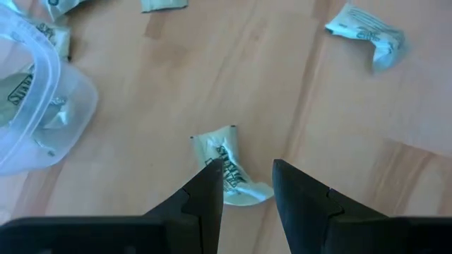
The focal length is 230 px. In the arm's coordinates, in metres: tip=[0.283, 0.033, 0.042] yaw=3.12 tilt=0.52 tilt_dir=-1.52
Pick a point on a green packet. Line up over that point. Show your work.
Green packet: at (245, 192)
Spot straight below the gripper: (246, 168)
Error right in the image ~ -0.001 m
Error up in the image ~ -0.015 m
Image right, in the arm's axes = (cos(yaw), sin(yaw)) = (cos(3.12), sin(3.12)) = (-1.000, 0.022)
Image up, in the arm's axes = (-sin(yaw), cos(yaw)) = (-0.022, -1.000)
Move = error right * image right + error up * image up = -0.001 * (-1.000, 0.022) + (-0.015) * (-0.022, -1.000) = (0.001, 0.015) m
Target = tip + move = (0.283, 0.033) + (0.001, 0.015) = (0.284, 0.048) m
Length of the move = sqrt(0.001**2 + 0.015**2) = 0.015 m
Already lined up (within 0.02 m)? 0.015 < 0.02, so yes
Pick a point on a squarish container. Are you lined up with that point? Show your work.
Squarish container: at (52, 68)
Spot straight below the gripper: (246, 168)
Error right in the image ~ -0.095 m
Error up in the image ~ 0.048 m
Image right, in the arm's axes = (cos(yaw), sin(yaw)) = (cos(3.12), sin(3.12)) = (-1.000, 0.022)
Image up, in the arm's axes = (-sin(yaw), cos(yaw)) = (-0.022, -1.000)
Move = error right * image right + error up * image up = -0.095 * (-1.000, 0.022) + 0.048 * (-0.022, -1.000) = (0.094, -0.050) m
Target = tip + move = (0.283, 0.033) + (0.094, -0.050) = (0.377, -0.017) m
Length of the move = sqrt(0.094**2 + (-0.050)**2) = 0.106 m
Lined up (within 0.02 m)? 0.106 >= 0.02, so no
